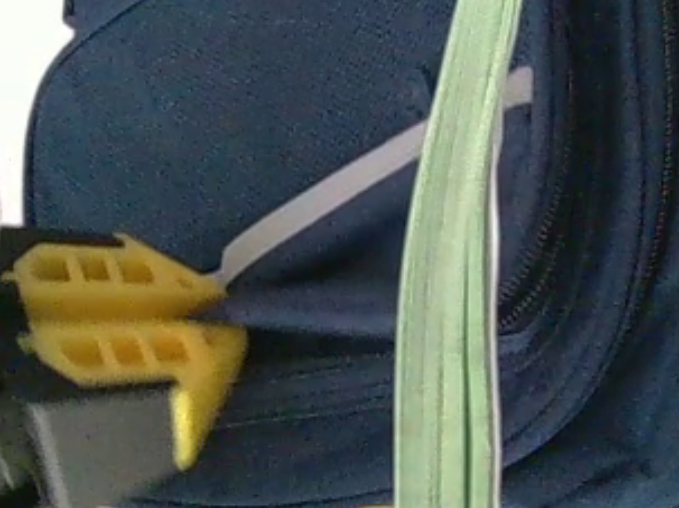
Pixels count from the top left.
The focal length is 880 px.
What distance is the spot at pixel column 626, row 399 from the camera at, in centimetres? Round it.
20 cm
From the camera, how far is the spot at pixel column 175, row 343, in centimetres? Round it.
24 cm
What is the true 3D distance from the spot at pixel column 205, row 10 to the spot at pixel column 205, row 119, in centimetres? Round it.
4 cm
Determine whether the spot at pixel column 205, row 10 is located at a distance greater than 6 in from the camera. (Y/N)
Y
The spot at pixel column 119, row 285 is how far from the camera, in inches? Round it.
10 in
